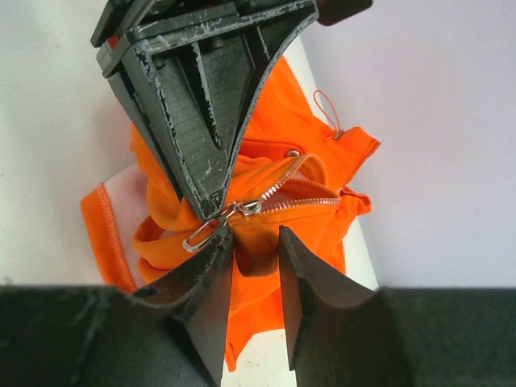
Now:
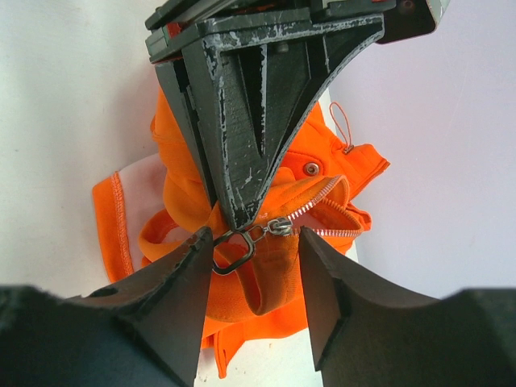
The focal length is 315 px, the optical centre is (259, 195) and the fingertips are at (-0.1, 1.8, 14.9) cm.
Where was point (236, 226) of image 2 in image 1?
[204, 216]
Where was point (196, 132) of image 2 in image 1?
[151, 134]
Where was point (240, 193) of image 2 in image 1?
[202, 184]
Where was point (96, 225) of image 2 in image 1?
[88, 236]
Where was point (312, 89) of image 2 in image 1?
[257, 77]
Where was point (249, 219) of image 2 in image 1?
[216, 208]
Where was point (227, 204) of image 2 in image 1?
[191, 196]
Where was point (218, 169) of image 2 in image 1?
[176, 165]
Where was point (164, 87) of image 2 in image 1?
[119, 97]
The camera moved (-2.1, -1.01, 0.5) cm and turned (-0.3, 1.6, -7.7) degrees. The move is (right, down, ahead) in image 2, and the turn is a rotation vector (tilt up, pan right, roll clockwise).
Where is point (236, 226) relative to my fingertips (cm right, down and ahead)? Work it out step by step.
In image 1: (204, 216)
Lens distortion: small
Corrected for the turn = (204, 216) rotated by (0.3, -1.6, 7.7) degrees = (193, 206)
Disparity in x = 193 - 236 = -43 px
Pixels from centre = 193 - 259 = -66 px
Depth = (focal length · move right - pixels from centre · move ahead) / disparity = (315 · (-2.1) - (-66) · 0.5) / (-43) = (-661.5 - (-33)) / (-43) = -628.5 / (-43) = 14.6 cm
Right of the camera = (x - centre x) · depth / focal length = (236 - 259) · 14.6 / 315 = -1.1 cm
Down from the camera = (y - centre y) · depth / focal length = (226 - 195) · 14.6 / 315 = 1.4 cm
Offset = (right, down, depth) - fingertips = (-1.1, 1.4, 14.6) - (-0.1, 1.8, 14.9) = (-1.0, -0.4, -0.3) cm
Between the fingers? yes
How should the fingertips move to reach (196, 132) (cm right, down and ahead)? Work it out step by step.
In image 1: (151, 134)
Lens distortion: small
Corrected for the turn = (151, 134) rotated by (0.3, -1.6, 7.7) degrees = (150, 117)
Disparity in x = 150 - 196 = -46 px
Pixels from centre = 150 - 259 = -109 px
Depth = (focal length · move right - pixels from centre · move ahead) / disparity = (315 · (-2.1) - (-109) · 0.5) / (-46) = (-661.5 - (-54.5)) / (-46) = -607 / (-46) = 13.2 cm
Right of the camera = (x - centre x) · depth / focal length = (196 - 259) · 13.2 / 315 = -2.6 cm
Down from the camera = (y - centre y) · depth / focal length = (132 - 195) · 13.2 / 315 = -2.6 cm
Offset = (right, down, depth) - fingertips = (-2.6, -2.6, 13.2) - (-0.1, 1.8, 14.9) = (-2.5, -4.4, -1.7) cm
Between the fingers? no
